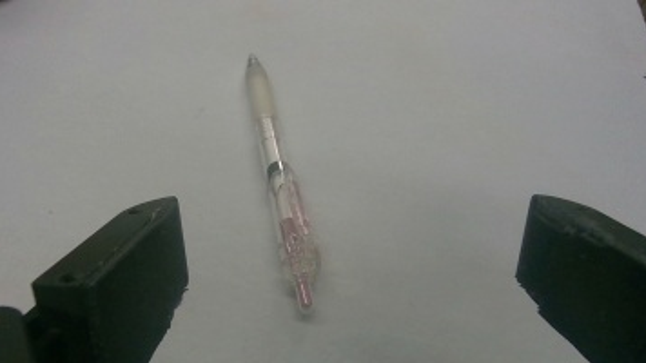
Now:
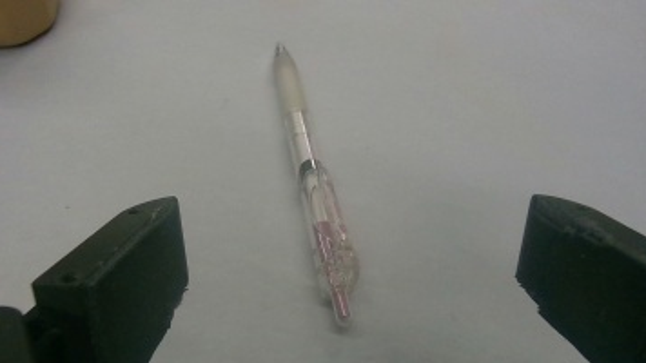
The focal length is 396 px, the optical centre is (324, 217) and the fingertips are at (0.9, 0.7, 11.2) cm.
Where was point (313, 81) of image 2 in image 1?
[283, 89]
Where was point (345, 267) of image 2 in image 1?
[307, 259]
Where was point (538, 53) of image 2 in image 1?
[502, 56]
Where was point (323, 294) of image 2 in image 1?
[288, 285]
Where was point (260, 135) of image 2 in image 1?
[232, 139]
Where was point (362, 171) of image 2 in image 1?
[327, 171]
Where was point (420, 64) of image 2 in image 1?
[387, 69]
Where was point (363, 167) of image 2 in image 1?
[329, 168]
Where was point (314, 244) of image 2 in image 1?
[280, 239]
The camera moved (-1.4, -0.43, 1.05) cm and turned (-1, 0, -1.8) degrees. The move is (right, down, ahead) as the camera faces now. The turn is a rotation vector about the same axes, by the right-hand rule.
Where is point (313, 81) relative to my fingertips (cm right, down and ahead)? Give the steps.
Same point in image 1: (283, 89)
Lens distortion: small
Corrected for the turn = (283, 89) rotated by (1, 0, 1.8) degrees = (287, 80)
Disparity in x = 287 - 313 = -26 px
Pixels from centre = 287 - 324 = -37 px
Depth = (focal length · move right - pixels from centre · move ahead) / disparity = (396 · (-1.4) - (-37) · 1.05) / (-26) = (-554.4 - (-38.85)) / (-26) = -515.55 / (-26) = 19.8 cm
Right of the camera = (x - centre x) · depth / focal length = (313 - 324) · 19.8 / 396 = -0.6 cm
Down from the camera = (y - centre y) · depth / focal length = (81 - 217) · 19.8 / 396 = -6.8 cm
From the fingertips = (right, down, depth) - fingertips = (-0.6, -6.8, 19.8) - (0.9, 0.7, 11.2) = (-1.5, -7.5, 8.6) cm
Between the fingers? no
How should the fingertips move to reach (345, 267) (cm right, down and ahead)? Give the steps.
Same point in image 1: (307, 259)
Lens distortion: small
Corrected for the turn = (307, 259) rotated by (1, 0, 1.8) degrees = (306, 251)
Disparity in x = 306 - 345 = -39 px
Pixels from centre = 306 - 324 = -18 px
Depth = (focal length · move right - pixels from centre · move ahead) / disparity = (396 · (-1.4) - (-18) · 1.05) / (-39) = (-554.4 - (-18.9)) / (-39) = -535.5 / (-39) = 13.7 cm
Right of the camera = (x - centre x) · depth / focal length = (345 - 324) · 13.7 / 396 = 0.7 cm
Down from the camera = (y - centre y) · depth / focal length = (267 - 217) · 13.7 / 396 = 1.7 cm
From the fingertips = (right, down, depth) - fingertips = (0.7, 1.7, 13.7) - (0.9, 0.7, 11.2) = (-0.2, 1.0, 2.5) cm
Between the fingers? no
